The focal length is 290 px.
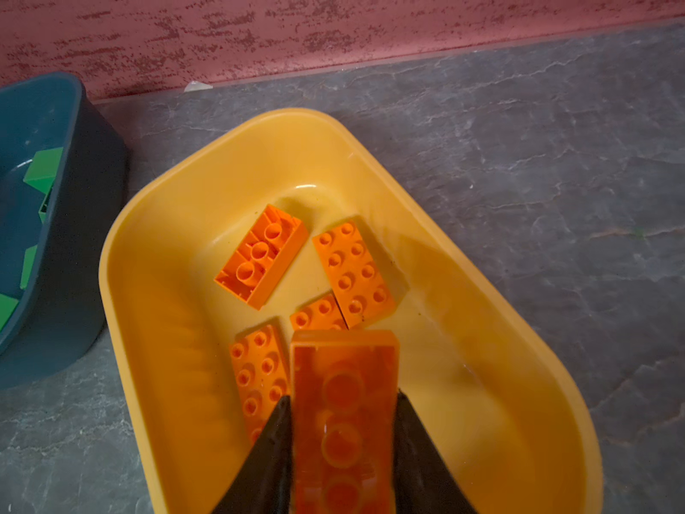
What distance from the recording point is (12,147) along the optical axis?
0.281 meters

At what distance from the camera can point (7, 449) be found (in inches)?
7.83

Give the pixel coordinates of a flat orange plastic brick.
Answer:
(345, 365)

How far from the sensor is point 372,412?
0.260ft

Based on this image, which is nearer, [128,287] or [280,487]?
[280,487]

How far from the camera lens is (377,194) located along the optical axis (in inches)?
6.71

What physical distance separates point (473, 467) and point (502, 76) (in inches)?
11.20

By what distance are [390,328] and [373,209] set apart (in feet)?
0.240

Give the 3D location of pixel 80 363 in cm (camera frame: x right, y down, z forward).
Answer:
(-19.7, 7.4, 21.5)

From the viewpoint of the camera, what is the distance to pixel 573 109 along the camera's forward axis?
0.769 ft

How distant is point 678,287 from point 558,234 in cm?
6.7

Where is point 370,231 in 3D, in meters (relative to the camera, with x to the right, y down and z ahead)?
(0.020, -0.018, 0.209)

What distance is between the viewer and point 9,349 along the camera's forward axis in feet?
0.524

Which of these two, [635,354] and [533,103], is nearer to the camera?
[635,354]

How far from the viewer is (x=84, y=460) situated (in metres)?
0.190

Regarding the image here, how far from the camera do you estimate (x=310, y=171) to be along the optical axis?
0.728ft

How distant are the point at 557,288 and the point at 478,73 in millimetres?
191

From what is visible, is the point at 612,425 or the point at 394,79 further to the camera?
the point at 394,79

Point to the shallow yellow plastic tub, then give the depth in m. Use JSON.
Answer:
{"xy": [216, 147], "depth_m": 0.184}
